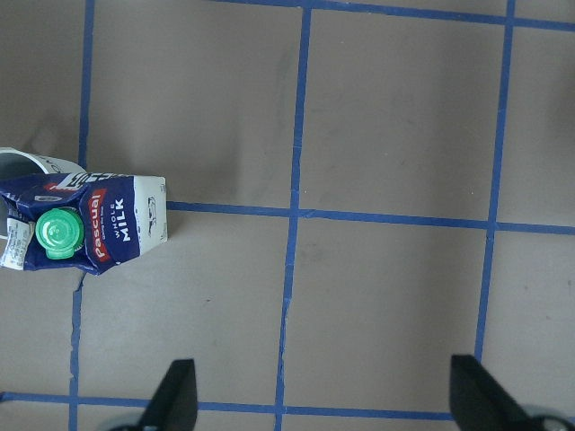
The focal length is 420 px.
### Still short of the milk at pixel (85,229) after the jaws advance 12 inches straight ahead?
No.

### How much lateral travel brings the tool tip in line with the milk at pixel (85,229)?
Left by 6.8 inches.

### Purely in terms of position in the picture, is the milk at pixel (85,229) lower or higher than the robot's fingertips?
Higher.

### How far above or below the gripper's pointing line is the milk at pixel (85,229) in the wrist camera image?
Up by 1.1 inches.

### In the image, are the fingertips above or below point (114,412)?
Above.

